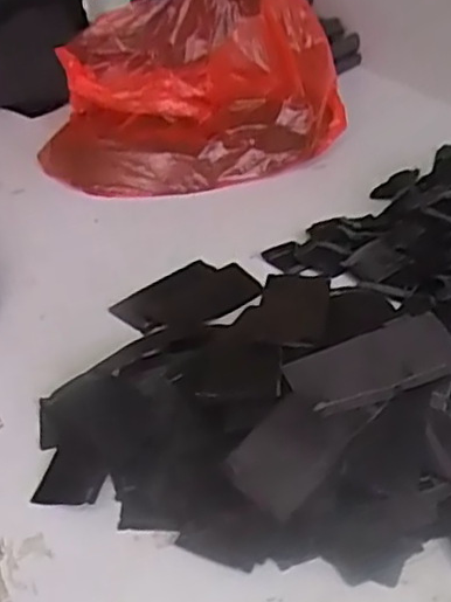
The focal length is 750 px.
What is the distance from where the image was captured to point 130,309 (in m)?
0.70

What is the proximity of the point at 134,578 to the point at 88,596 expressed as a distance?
3.0 centimetres

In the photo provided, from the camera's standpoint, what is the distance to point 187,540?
481mm

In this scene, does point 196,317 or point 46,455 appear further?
point 196,317

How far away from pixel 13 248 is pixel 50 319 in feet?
0.49

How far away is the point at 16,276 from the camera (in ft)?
2.48

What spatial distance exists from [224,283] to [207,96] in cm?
35.1

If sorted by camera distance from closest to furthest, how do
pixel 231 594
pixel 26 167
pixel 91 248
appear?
pixel 231 594, pixel 91 248, pixel 26 167

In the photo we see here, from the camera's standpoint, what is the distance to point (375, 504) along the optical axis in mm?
475

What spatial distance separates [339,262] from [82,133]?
15.90 inches

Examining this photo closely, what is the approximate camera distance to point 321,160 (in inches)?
36.53

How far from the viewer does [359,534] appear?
18.47 inches

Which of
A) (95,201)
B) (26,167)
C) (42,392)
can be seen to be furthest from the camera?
(26,167)

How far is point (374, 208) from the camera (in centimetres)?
86.0

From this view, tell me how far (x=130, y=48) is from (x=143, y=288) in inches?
19.88

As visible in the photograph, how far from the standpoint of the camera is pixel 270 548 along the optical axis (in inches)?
18.29

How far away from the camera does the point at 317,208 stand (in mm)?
841

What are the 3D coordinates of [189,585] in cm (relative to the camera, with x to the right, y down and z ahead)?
(-2.2, 17.4, 45.8)

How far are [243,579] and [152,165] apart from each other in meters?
0.56

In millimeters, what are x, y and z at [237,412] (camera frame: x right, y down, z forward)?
(8, 74, 503)

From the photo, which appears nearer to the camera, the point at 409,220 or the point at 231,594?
the point at 231,594

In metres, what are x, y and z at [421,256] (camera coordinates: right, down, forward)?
(0.185, -0.042, 0.720)

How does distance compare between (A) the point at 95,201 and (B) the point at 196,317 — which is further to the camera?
(A) the point at 95,201
